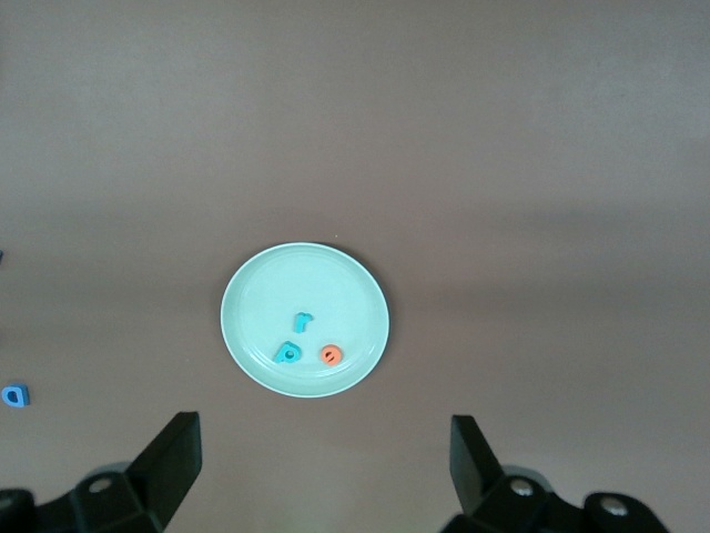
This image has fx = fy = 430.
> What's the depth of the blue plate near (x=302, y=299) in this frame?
512 mm
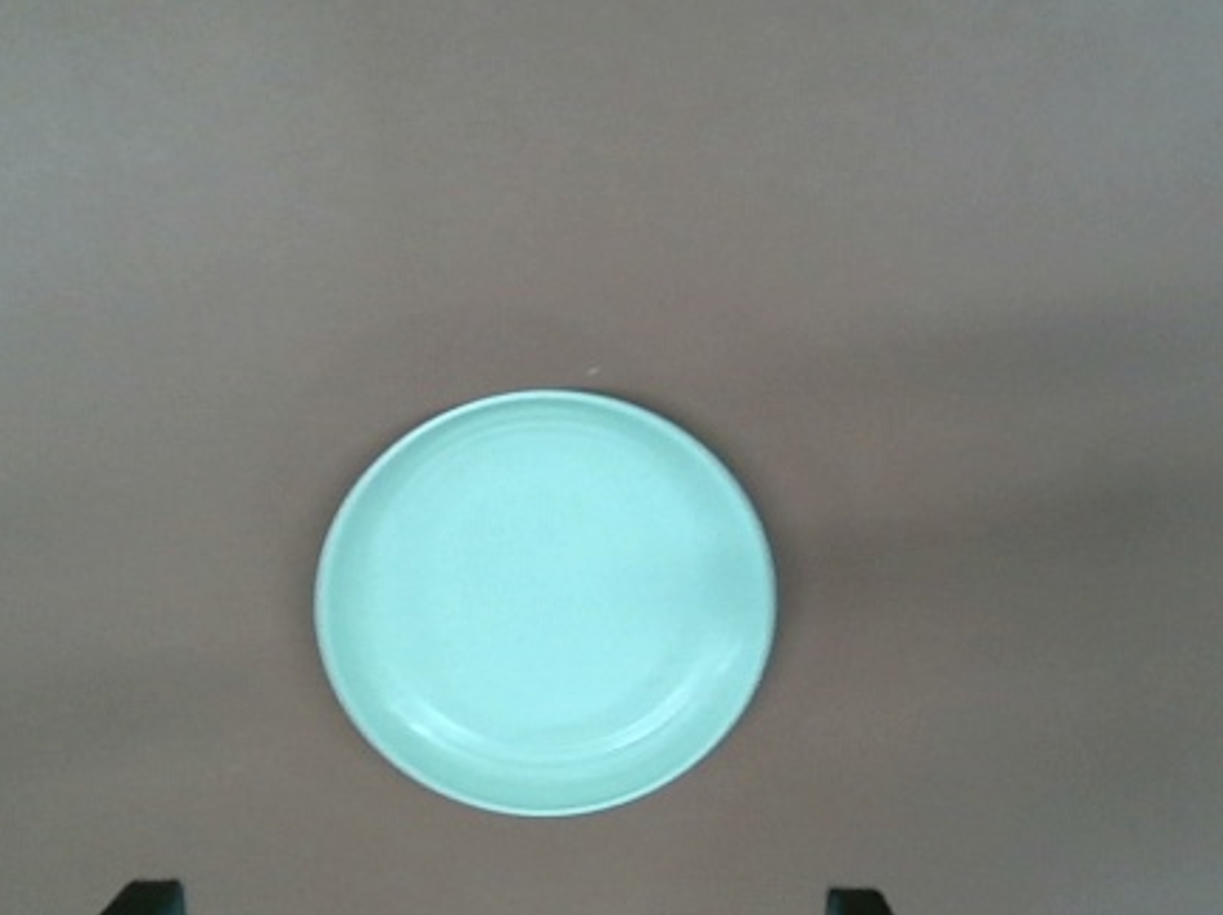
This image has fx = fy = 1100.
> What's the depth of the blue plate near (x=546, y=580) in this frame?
489 mm
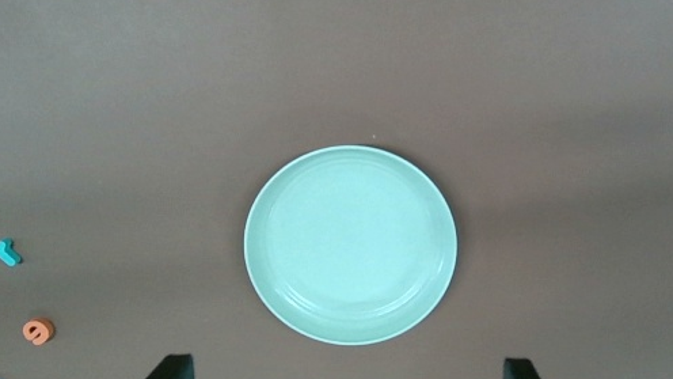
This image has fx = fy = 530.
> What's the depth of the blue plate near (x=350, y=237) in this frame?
502 mm
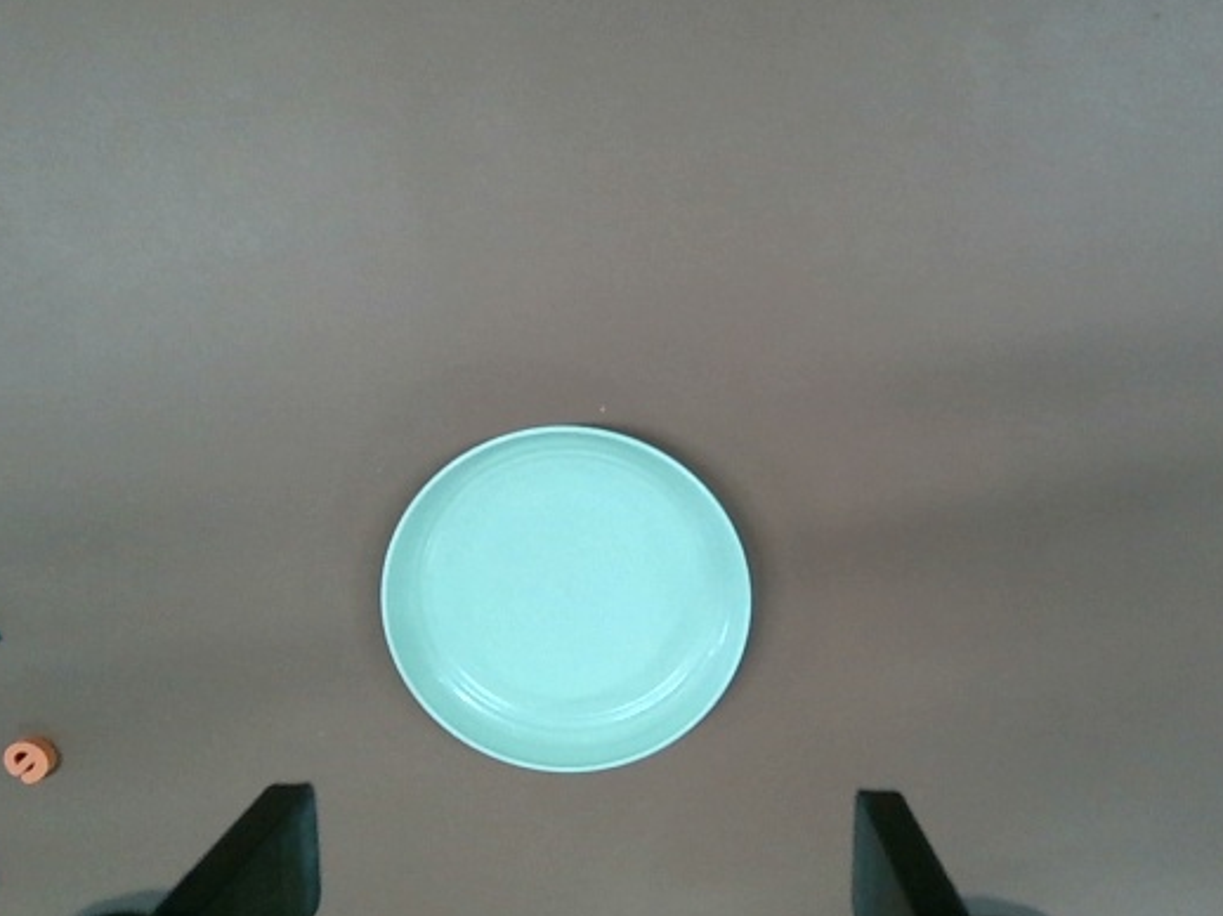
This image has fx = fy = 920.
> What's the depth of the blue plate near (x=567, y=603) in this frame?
506 mm
